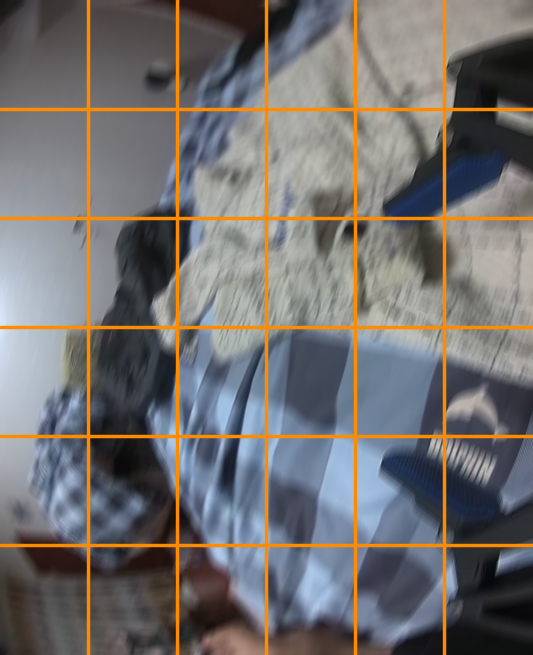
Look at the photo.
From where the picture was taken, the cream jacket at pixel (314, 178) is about 28.0 cm away.
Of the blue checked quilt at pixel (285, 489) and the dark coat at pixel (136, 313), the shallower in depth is the blue checked quilt.
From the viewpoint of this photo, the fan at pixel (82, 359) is 159.0 cm away.
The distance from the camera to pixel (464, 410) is 14.2 cm.
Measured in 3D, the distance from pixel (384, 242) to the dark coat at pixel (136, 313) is 67.6 cm.
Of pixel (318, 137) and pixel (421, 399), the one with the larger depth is pixel (318, 137).
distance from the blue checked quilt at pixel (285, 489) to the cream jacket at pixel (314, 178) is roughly 33.8 cm
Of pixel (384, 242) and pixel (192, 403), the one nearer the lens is pixel (384, 242).
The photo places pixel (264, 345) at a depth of 29.9 cm.
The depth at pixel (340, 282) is 18.9 cm.
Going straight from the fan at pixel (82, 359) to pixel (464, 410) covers 196.8 cm.
